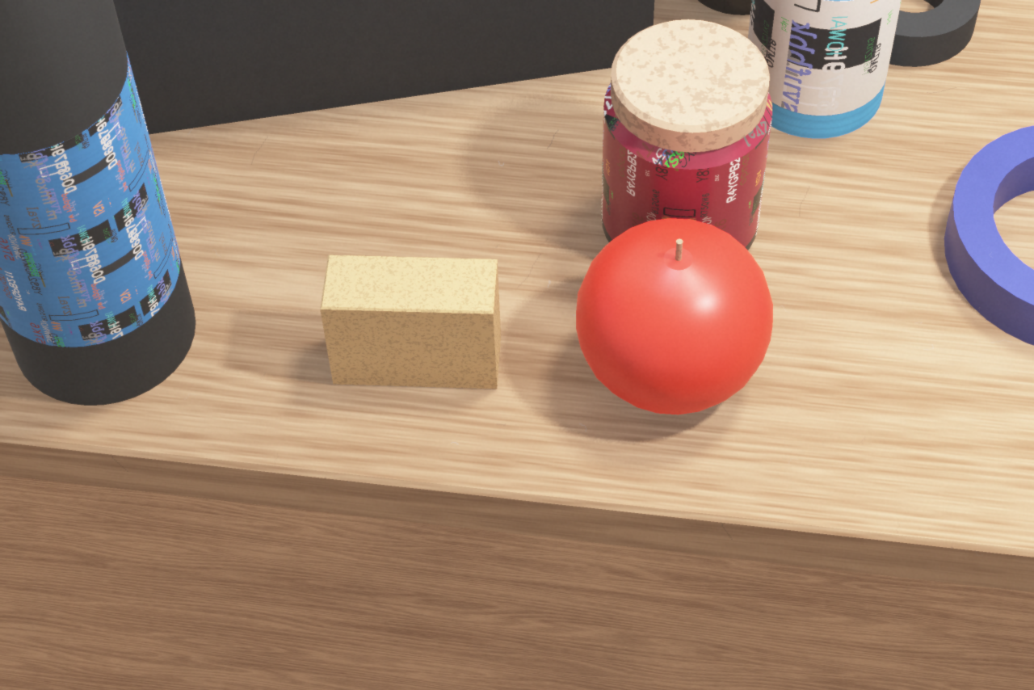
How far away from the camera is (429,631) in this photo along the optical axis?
160.0 cm

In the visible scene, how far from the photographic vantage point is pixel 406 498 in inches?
29.16

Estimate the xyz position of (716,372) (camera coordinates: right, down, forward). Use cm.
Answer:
(7.6, 1.0, 70.6)

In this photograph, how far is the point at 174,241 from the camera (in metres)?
0.739

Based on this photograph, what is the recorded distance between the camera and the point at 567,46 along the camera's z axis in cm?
85.2

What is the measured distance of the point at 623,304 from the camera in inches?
27.70

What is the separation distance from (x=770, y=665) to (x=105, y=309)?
0.979 meters

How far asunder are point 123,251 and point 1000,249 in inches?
13.90

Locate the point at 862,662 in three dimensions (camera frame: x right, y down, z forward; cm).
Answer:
(29.2, 26.8, 157.3)

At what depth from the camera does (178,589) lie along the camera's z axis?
1.630 metres

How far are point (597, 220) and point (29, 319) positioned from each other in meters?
0.246

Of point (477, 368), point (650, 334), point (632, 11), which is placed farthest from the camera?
point (632, 11)

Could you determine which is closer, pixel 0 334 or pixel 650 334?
pixel 650 334

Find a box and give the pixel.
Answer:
[412,321]

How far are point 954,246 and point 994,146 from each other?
53 millimetres

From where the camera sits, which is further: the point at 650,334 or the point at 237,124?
the point at 237,124

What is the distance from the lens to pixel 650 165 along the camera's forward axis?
28.88 inches

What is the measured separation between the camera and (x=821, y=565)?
73.6cm
